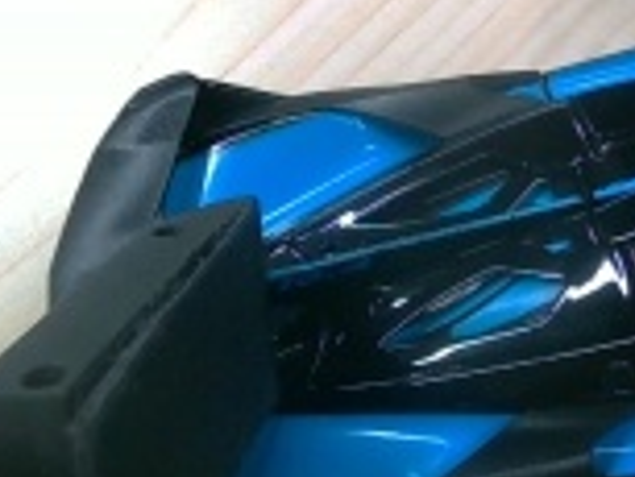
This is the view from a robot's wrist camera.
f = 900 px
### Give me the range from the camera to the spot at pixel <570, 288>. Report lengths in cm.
About 9.9 cm

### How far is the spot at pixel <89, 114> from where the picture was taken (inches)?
About 6.7 in

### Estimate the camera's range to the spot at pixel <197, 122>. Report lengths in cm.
About 12.1 cm

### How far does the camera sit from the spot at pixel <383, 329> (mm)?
About 103 mm

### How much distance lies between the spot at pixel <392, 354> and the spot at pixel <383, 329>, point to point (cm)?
About 0.3 cm

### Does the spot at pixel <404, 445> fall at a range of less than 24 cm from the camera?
Yes

